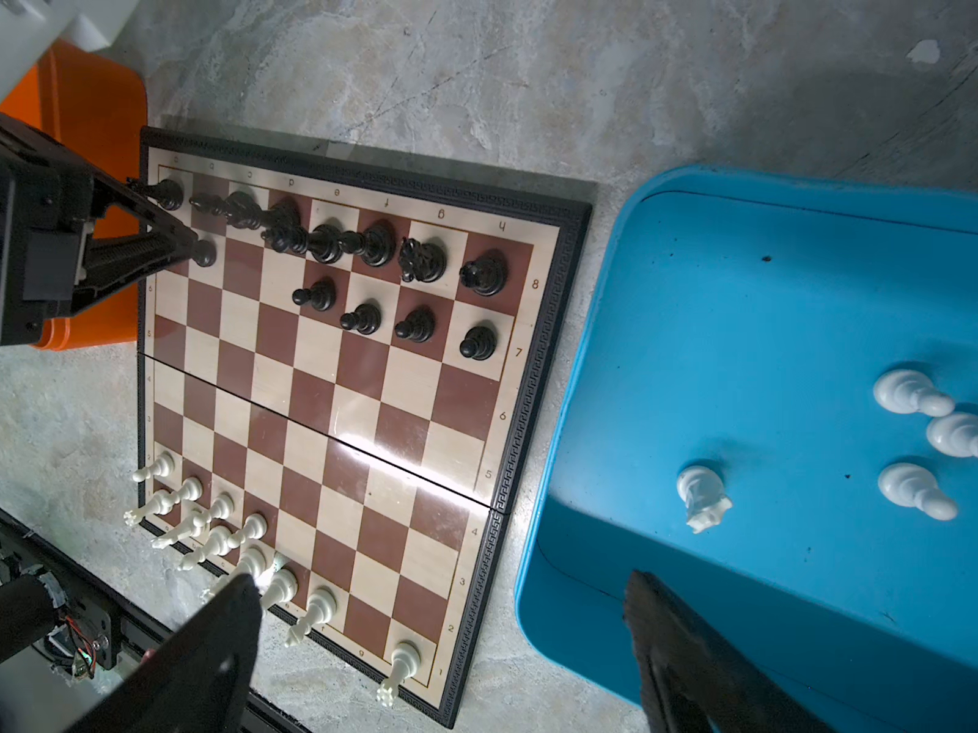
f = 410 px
Which way should the wrist camera pan, right or left, to push the smooth blue tray at (776, 286) out of the image soonest?

left

Suppose the smooth blue tray at (776, 286) gets flicked horizontally so it leaves the picture as soon as possible. Does it go right or left?

right

